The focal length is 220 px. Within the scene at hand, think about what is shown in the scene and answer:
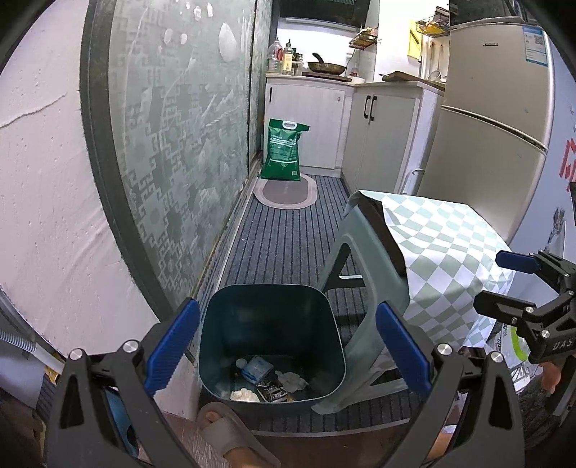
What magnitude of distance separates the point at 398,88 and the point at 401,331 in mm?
914

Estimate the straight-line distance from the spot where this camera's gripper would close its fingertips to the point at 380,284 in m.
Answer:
0.200

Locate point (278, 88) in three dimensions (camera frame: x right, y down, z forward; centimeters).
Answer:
(-4.6, -100.4, 123.1)

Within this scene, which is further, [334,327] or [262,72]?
[262,72]

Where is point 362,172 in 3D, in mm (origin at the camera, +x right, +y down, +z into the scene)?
(409, -349, 1090)

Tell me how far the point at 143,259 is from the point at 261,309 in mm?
256

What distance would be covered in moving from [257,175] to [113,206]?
1.223 meters

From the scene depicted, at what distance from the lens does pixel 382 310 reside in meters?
0.100

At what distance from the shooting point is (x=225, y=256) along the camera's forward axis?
78.6 centimetres

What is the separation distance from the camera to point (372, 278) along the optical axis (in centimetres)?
30.4

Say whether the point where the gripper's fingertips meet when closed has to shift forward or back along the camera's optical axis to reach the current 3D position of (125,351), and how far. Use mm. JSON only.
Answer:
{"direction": "back", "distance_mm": 73}

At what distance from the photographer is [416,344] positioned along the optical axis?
0.228ft

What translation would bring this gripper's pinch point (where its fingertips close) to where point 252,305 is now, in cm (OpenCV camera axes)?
(-6.8, 10.1, 30.4)

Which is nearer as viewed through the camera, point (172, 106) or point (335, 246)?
point (172, 106)

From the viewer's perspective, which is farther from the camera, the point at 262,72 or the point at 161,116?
the point at 262,72

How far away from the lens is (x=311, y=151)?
150.9 centimetres

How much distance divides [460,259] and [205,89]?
63.3cm

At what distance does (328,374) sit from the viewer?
1.152 feet

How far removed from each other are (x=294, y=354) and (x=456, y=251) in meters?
0.478

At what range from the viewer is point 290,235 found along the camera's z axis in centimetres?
101.4

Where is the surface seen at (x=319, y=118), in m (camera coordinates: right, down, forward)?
(0.229, -0.826, 1.347)

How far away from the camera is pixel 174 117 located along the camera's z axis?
336 millimetres

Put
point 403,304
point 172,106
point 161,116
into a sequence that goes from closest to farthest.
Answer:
1. point 403,304
2. point 161,116
3. point 172,106

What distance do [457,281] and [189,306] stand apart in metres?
0.299

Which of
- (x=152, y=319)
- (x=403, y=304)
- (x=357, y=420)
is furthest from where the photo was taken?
(x=357, y=420)

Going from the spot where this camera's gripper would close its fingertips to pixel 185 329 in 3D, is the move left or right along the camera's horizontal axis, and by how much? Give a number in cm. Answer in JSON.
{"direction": "left", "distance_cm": 4.7}

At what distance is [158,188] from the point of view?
0.337 metres
